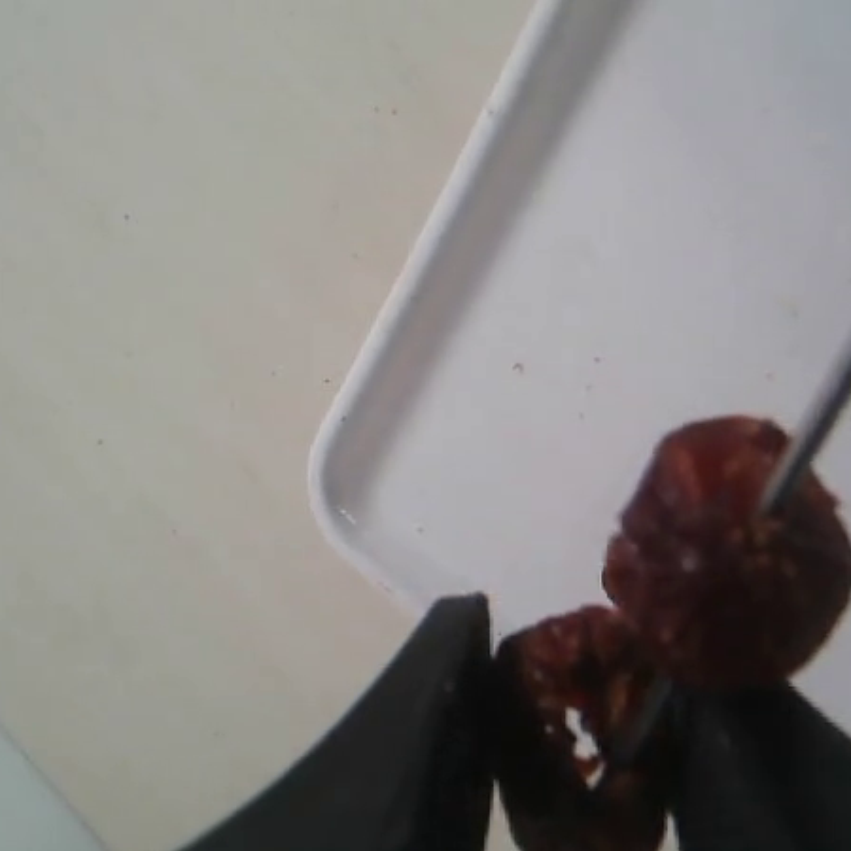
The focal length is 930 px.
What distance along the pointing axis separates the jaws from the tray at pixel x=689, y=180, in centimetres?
13.6 cm ahead.
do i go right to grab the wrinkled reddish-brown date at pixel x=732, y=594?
Yep
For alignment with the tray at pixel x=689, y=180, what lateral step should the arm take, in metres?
That's 0.031 m to the right.
